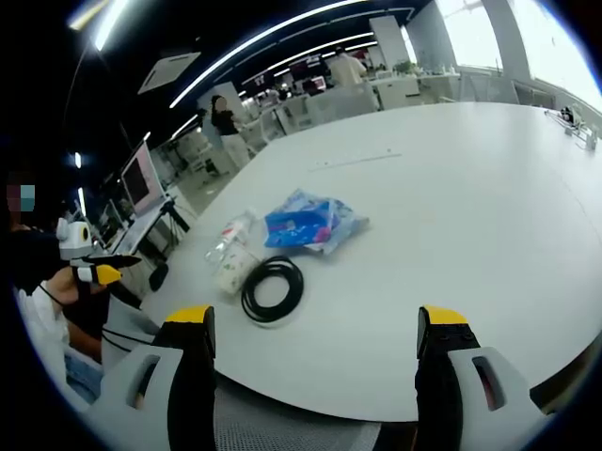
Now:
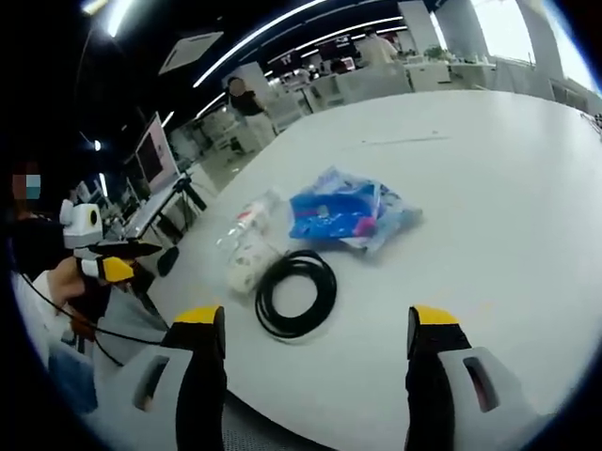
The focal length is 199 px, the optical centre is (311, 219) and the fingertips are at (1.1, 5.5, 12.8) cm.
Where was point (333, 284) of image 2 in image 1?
[300, 280]
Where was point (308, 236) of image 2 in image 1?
[279, 245]
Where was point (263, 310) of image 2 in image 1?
[248, 303]
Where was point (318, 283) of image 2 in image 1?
[289, 280]
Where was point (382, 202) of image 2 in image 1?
[337, 215]
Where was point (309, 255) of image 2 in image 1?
[281, 259]
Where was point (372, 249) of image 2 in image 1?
[328, 251]
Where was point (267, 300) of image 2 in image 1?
[250, 296]
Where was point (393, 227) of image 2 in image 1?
[344, 234]
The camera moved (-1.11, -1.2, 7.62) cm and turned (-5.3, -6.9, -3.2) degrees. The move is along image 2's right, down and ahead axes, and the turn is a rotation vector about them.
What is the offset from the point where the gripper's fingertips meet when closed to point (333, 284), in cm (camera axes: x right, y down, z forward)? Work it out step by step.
Same point in image 1: (300, 280)
Lens distortion: small
Corrected for the turn = (300, 280) rotated by (5.3, 6.9, 3.2) degrees = (321, 260)
Disparity in y = 260 - 284 = -24 px
Pixels from centre = 260 - 219 = 41 px
Depth = (focal length * move down - pixels from centre * move ahead) / disparity = (199 * (-1.2) - 41 * 7.62) / (-24) = (-238.8 - 312.42) / (-24) = -551.22 / (-24) = 23.0 cm
Right of the camera ≈ 2.6 cm
Down from the camera ≈ 7.9 cm
From the fingertips = (right, down, depth) - fingertips = (2.6, 7.9, 23.0) - (1.1, 5.5, 12.8) = (1.5, 2.4, 10.2) cm
If I closed now, would that point be between the fingertips? no
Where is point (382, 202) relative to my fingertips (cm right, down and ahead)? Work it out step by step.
Same point in image 1: (337, 215)
Lens distortion: too large to triangulate
Depth by eye ≈ 28.8 cm
Right of the camera ≈ 10.8 cm
Down from the camera ≈ -2.7 cm
From the fingertips = (right, down, depth) - fingertips = (10.8, -2.7, 28.8) - (1.1, 5.5, 12.8) = (9.7, -8.2, 16.0) cm
If I closed now, would that point be between the fingertips? no
